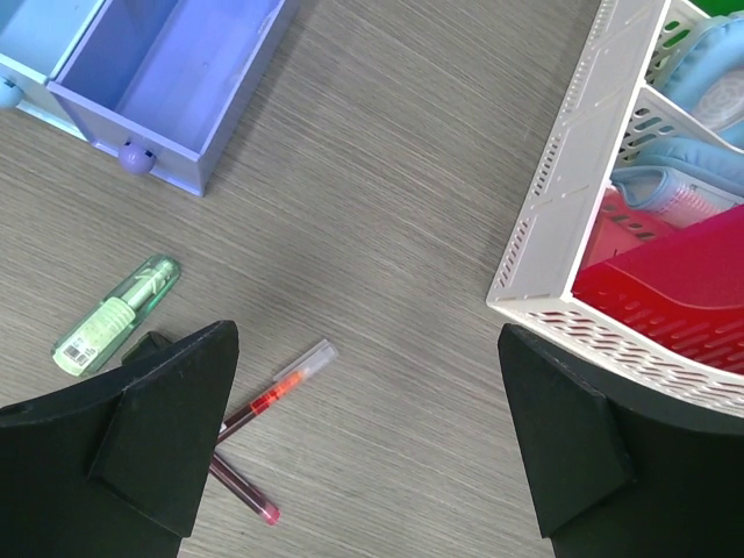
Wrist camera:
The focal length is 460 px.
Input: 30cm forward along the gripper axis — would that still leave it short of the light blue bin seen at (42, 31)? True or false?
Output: false
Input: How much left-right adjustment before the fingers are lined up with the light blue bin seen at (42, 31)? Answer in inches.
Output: left by 8.0in
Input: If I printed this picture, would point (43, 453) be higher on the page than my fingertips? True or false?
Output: false
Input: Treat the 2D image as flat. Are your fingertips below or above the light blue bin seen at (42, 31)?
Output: below
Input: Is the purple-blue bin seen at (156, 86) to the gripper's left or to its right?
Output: left
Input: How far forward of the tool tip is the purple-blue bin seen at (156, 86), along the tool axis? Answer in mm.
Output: around 204mm
